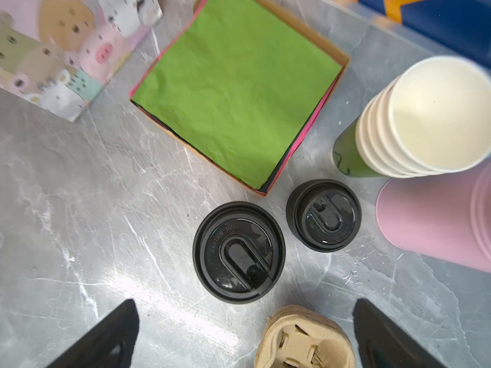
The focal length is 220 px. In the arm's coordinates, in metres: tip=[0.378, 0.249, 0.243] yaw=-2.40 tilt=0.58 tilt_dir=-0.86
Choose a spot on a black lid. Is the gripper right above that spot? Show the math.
Black lid: pixel (238, 252)
Spot straight below the gripper: (245, 261)
Offset right in the image ~ -0.007 m
Offset up in the image ~ 0.007 m
Image right, in the arm's axes = (cos(yaw), sin(yaw)) = (cos(-2.40), sin(-2.40)) = (-0.737, -0.675)
Image up, in the arm's axes = (-sin(yaw), cos(yaw)) = (0.675, -0.737)
Move = offset right * image right + offset up * image up = -0.007 * (-0.737, -0.675) + 0.007 * (0.675, -0.737) = (0.010, 0.000) m
Goal = tip + move = (0.378, 0.249) + (0.010, 0.000) = (0.388, 0.249) m
Distance to move = sqrt(0.010**2 + 0.000**2) = 0.010 m
Lined up (within 0.02 m)? 0.010 < 0.02, so yes
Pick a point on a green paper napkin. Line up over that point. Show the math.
Green paper napkin: pixel (236, 87)
Spot straight below the gripper: (245, 261)
Offset right in the image ~ -0.013 m
Offset up in the image ~ 0.193 m
Image right, in the arm's axes = (cos(yaw), sin(yaw)) = (cos(-2.40), sin(-2.40)) = (-0.737, -0.675)
Image up, in the arm's axes = (-sin(yaw), cos(yaw)) = (0.675, -0.737)
Move = offset right * image right + offset up * image up = -0.013 * (-0.737, -0.675) + 0.193 * (0.675, -0.737) = (0.140, -0.133) m
Goal = tip + move = (0.378, 0.249) + (0.140, -0.133) = (0.518, 0.116) m
Distance to move = sqrt(0.140**2 + (-0.133)**2) = 0.193 m
Already lined up (within 0.02 m)? 0.193 >= 0.02, so no
